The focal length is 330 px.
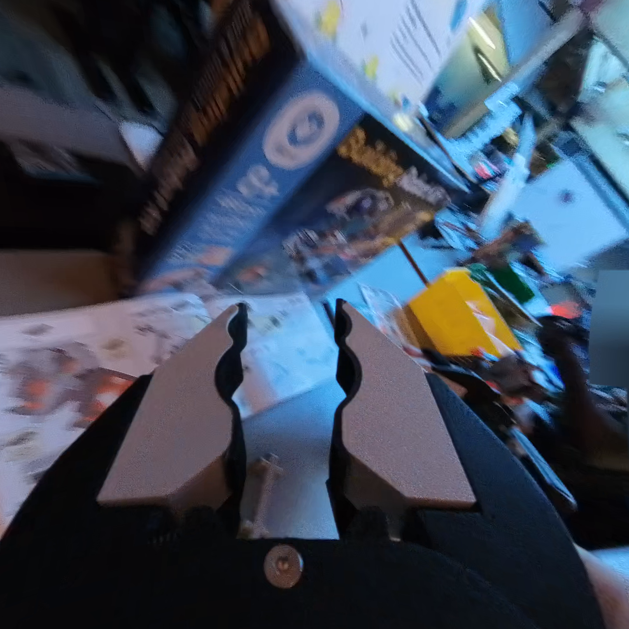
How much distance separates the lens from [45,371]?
0.671ft

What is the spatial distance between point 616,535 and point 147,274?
1.522m

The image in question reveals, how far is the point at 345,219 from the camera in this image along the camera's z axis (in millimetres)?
313

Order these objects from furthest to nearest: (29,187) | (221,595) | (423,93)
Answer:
(423,93), (29,187), (221,595)

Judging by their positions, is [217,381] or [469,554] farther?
[217,381]

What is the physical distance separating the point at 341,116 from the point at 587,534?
4.896ft

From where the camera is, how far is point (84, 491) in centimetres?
5.9

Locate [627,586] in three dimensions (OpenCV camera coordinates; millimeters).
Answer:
(339, 298, 367)

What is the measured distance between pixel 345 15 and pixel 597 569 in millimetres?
594

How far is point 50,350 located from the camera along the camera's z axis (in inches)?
8.35

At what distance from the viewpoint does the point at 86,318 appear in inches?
9.32

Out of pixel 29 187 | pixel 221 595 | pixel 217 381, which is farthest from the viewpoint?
pixel 29 187

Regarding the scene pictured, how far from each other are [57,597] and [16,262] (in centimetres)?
26.8

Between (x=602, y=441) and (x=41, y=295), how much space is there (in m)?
1.306

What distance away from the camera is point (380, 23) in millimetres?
315

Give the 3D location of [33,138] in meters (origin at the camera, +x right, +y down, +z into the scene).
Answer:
(-0.255, -0.157, 0.292)

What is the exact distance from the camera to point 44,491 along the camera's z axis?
59 millimetres

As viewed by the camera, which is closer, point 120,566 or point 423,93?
point 120,566

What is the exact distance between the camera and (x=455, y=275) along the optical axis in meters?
0.809

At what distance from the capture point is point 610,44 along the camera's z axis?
16.598ft

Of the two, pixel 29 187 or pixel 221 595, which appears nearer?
pixel 221 595

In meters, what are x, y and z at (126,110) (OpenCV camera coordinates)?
(-0.887, -0.945, 1.556)

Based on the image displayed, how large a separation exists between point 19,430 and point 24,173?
0.215 meters
